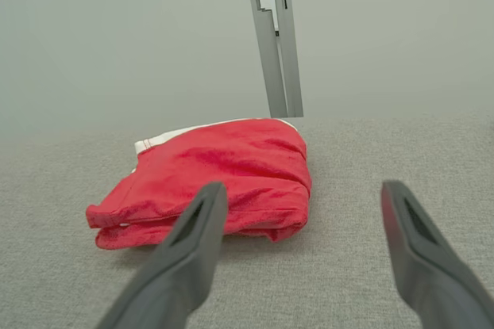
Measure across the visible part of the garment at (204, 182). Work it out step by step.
Actual size: about 15.2 cm
Opposite edges: (115, 187), (310, 177)
Apparent size = sqrt((310 - 115)^2 + (187 - 177)^2) = 195 px
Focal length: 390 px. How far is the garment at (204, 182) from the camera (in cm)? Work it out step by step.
Distance from the camera = focal length * actual size / apparent size = 390 * 15.2 / 195 = 30.4 cm
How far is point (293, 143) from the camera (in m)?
0.340
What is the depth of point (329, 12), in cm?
74.0
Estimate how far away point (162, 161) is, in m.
0.323
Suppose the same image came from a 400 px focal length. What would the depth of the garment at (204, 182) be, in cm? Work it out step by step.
Distance from the camera = focal length * actual size / apparent size = 400 * 15.2 / 195 = 31.2 cm
